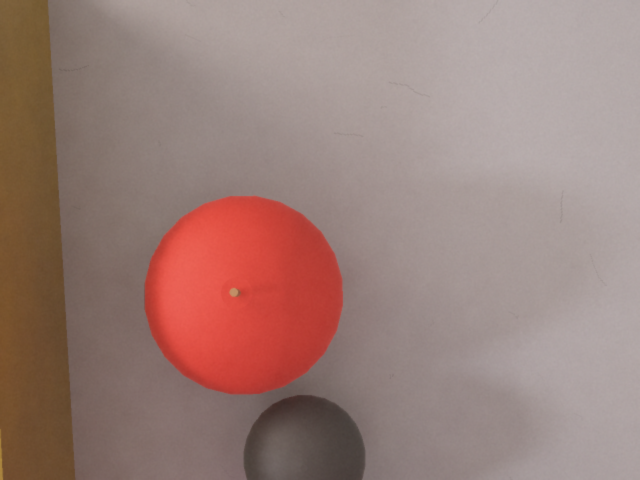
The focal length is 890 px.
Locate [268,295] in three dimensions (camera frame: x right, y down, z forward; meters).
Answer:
(-0.016, 0.017, 0.274)

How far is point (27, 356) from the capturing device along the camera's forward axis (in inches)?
11.29

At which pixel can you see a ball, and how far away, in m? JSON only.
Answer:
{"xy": [304, 442], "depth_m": 0.291}

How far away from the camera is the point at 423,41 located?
34.4 centimetres

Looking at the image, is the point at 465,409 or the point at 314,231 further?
the point at 465,409

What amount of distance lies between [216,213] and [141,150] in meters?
0.069

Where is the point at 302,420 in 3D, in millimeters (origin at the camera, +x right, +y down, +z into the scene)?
(-6, 60, 296)

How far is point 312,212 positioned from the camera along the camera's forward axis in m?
0.338

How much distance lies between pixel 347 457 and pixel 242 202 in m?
0.092

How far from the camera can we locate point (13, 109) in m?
0.292

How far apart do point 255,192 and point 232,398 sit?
0.078 meters

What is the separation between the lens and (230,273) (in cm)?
27.4

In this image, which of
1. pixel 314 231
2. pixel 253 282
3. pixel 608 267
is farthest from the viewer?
pixel 608 267

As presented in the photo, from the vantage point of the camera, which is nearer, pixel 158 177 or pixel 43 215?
pixel 43 215

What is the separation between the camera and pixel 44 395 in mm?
301

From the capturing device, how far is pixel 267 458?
0.293m

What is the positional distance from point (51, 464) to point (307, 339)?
10.1cm

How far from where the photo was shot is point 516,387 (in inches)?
13.14
